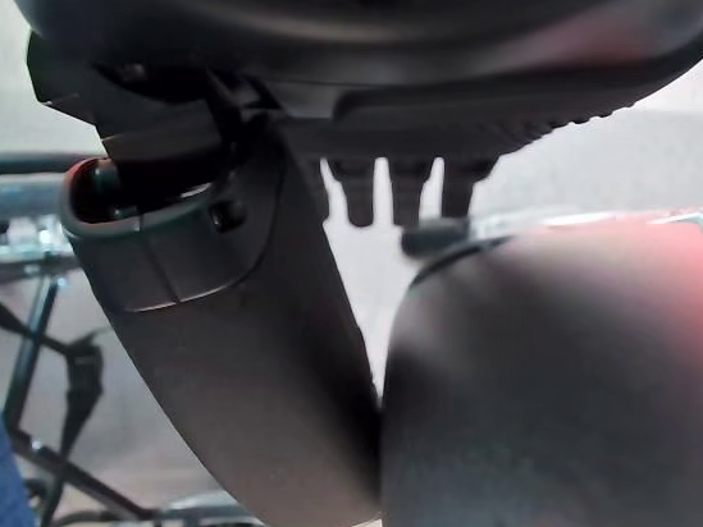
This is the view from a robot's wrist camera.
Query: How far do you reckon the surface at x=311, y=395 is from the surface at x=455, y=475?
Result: about 2.9 centimeters
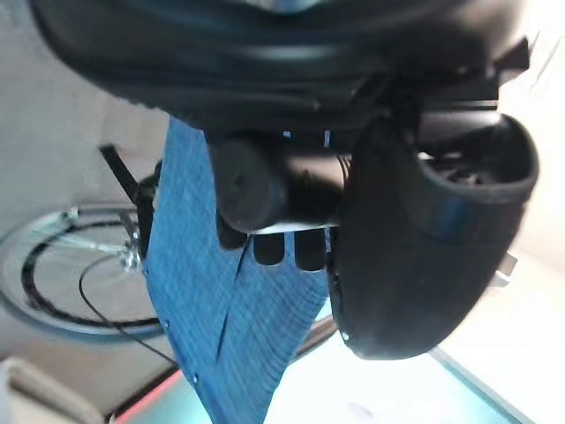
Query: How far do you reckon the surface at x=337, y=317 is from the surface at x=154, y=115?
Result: about 85.3 centimeters
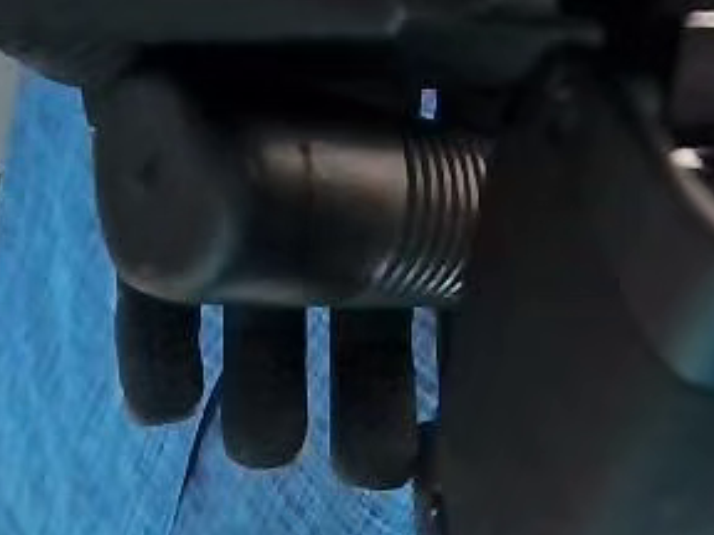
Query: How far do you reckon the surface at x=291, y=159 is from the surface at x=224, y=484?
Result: about 14.9 centimeters
